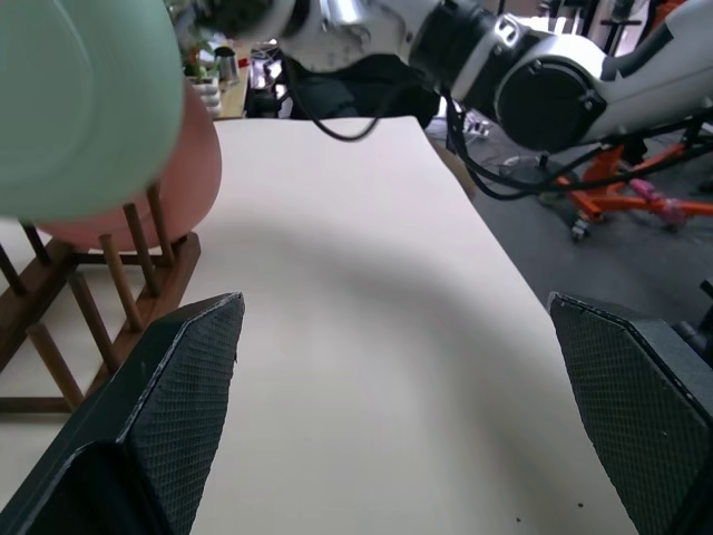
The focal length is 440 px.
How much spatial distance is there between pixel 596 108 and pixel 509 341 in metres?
0.169

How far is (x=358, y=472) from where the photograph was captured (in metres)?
0.243

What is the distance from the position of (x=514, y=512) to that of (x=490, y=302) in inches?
6.73

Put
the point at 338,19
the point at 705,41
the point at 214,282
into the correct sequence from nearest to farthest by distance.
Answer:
the point at 705,41, the point at 338,19, the point at 214,282

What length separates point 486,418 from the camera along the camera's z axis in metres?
0.273

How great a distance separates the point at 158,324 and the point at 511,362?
281 millimetres

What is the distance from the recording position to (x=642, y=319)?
7.5cm

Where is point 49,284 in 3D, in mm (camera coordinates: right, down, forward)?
(-246, 11, 350)

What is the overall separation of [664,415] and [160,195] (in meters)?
0.344

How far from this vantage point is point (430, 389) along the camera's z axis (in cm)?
29.0

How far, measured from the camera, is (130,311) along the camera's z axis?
0.973 ft

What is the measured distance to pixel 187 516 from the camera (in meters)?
0.070

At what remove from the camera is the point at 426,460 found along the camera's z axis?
249 millimetres

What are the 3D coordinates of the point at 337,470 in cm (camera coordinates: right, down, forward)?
(-1.0, 11.1, 24.3)

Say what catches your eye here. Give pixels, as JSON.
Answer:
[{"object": "orange metal stand", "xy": [603, 169]}, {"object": "grey floor", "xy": [579, 269]}]

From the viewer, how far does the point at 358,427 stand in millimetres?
266

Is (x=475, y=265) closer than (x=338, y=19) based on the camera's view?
No

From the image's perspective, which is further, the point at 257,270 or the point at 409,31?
the point at 257,270
